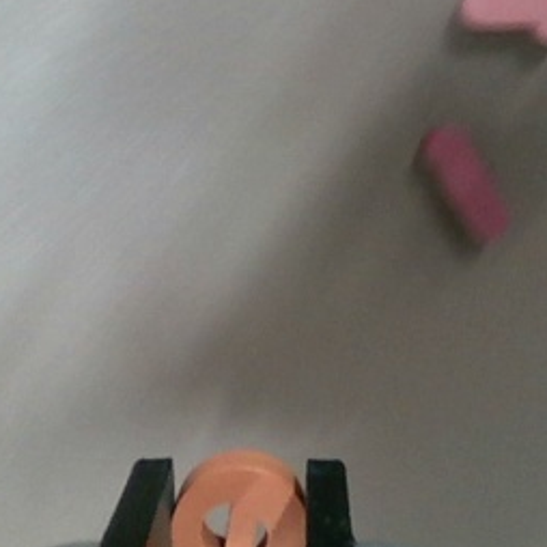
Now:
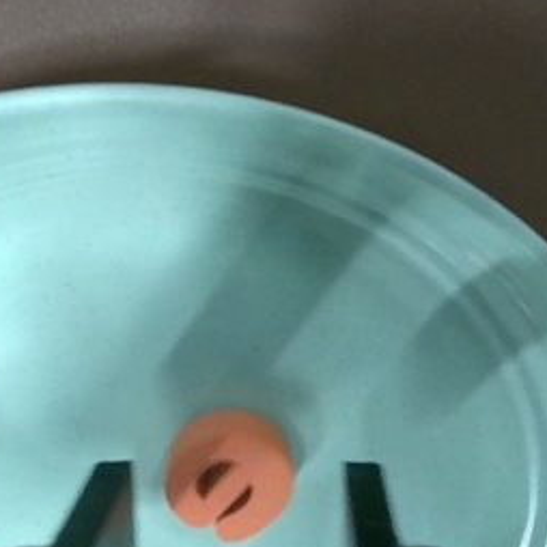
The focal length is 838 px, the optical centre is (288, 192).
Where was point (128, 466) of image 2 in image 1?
on the gripper
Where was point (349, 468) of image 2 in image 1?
on the gripper
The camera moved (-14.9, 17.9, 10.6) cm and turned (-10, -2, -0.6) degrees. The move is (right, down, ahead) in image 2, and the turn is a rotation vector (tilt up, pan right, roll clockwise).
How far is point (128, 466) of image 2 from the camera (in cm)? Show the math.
In image 1: it moves with the camera, so can't triangulate
Estimated depth ≈ 15.6 cm
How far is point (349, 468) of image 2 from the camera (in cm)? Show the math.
In image 1: it moves with the camera, so can't triangulate
Estimated depth ≈ 15.4 cm
